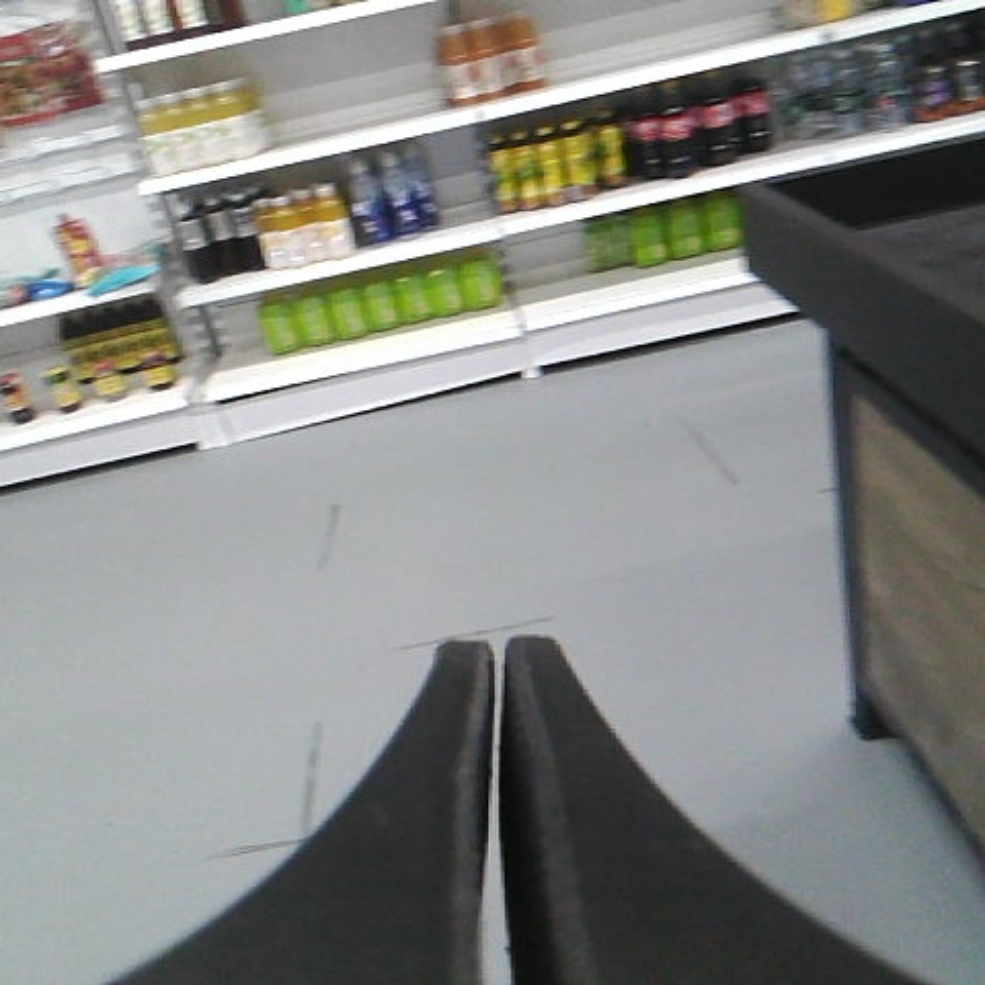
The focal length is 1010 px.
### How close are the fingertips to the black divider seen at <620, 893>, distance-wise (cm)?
Distance is 5.3 centimetres.

